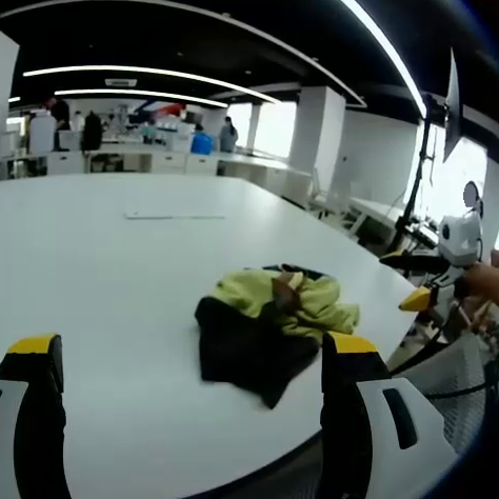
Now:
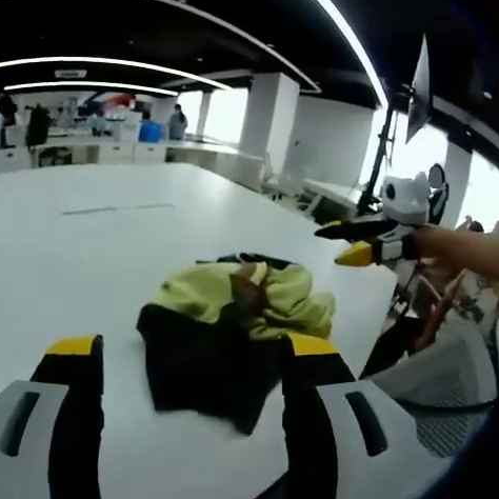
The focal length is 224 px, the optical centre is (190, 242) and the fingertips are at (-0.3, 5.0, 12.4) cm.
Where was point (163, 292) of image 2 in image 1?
[218, 288]
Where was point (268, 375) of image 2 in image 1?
[293, 364]
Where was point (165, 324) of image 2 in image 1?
[219, 314]
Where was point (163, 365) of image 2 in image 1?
[212, 347]
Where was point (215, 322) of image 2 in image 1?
[256, 317]
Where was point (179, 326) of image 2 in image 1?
[229, 317]
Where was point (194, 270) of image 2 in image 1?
[243, 273]
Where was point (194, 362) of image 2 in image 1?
[237, 345]
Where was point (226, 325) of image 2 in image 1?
[263, 320]
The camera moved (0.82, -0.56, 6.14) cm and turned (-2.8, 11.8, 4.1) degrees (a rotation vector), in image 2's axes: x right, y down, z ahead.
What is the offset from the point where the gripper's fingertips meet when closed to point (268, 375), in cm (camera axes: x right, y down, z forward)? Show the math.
Match in image 1: (293, 364)
Lens distortion: large, but it has little effect on this depth
Corrected for the turn = (293, 364) rotated by (2.8, -11.8, -4.1) degrees = (247, 337)
Parallax in y = 337 - 375 = -38 px
Pixels from centre = 337 - 242 = 95 px
Depth = (focal length × move down - pixels from centre × move ahead) / parallax = (224 × (-0.56) - 95 × 6.14) / (-38) = (-125.44 - 583.3) / (-38) = -708.74 / (-38) = 18.7 cm
Right of the camera ≈ 7.8 cm
Down from the camera ≈ 13.4 cm
From the fingertips = (right, down, depth) - fingertips = (7.8, 13.4, 18.7) - (-0.3, 5.0, 12.4) = (8.1, 8.4, 6.3) cm
Between the fingers? no
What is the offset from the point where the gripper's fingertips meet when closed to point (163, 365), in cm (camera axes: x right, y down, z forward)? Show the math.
Match in image 1: (212, 347)
Lens distortion: too large to triangulate
Depth ≈ 17.5 cm
Right of the camera ≈ -2.4 cm
Down from the camera ≈ 10.8 cm
From the fingertips = (right, down, depth) - fingertips = (-2.4, 10.8, 17.5) - (-0.3, 5.0, 12.4) = (-2.1, 5.8, 5.1) cm
Between the fingers? no
